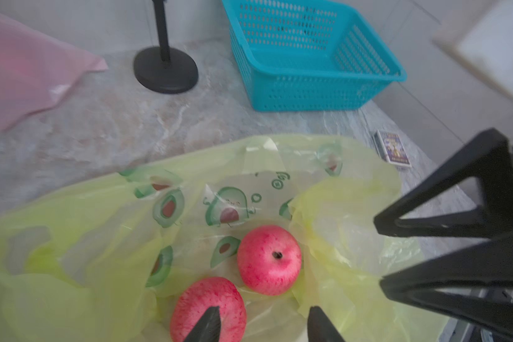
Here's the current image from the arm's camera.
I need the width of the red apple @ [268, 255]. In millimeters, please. 70 millimeters
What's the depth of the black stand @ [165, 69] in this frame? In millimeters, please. 380 millimeters
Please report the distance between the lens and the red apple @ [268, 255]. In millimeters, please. 217 millimeters
